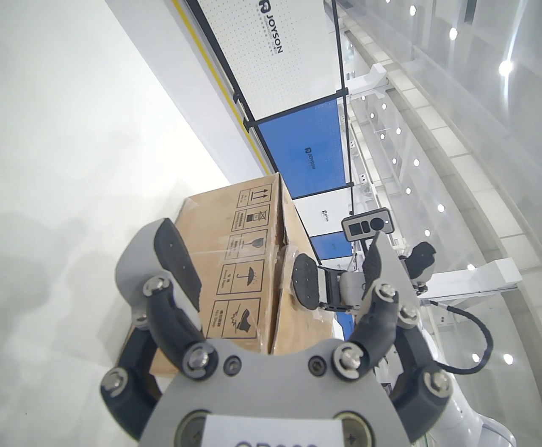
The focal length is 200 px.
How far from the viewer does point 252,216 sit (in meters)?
0.25

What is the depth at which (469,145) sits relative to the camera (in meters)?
4.65

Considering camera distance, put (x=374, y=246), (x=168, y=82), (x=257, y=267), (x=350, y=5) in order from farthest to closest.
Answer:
(x=350, y=5)
(x=168, y=82)
(x=257, y=267)
(x=374, y=246)

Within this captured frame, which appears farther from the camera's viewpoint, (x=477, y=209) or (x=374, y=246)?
(x=477, y=209)

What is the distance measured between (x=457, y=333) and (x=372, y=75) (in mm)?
7761

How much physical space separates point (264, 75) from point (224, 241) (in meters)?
2.22

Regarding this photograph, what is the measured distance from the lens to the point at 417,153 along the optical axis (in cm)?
581.3

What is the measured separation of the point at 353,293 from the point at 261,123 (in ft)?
7.98

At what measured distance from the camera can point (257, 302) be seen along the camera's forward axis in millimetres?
176

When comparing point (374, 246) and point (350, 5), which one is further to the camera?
point (350, 5)

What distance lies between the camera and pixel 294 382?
0.180 feet

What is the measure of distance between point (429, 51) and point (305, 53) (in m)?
5.49

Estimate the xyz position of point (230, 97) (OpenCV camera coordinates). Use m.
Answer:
(-0.462, -1.317, 2.057)

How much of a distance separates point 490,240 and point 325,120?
16.147 ft

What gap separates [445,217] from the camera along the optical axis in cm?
518.0

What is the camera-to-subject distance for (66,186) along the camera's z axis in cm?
18.0

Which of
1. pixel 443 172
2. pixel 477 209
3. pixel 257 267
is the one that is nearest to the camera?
pixel 257 267

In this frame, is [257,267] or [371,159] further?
[371,159]

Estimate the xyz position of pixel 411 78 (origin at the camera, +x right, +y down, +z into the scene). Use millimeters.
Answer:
(4046, -4318, 5653)

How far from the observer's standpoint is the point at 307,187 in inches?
123.56

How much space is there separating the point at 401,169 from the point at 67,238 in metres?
7.85

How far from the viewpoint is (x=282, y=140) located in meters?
2.48

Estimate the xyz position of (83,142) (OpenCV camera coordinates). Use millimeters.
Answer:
(-201, -85, 200)
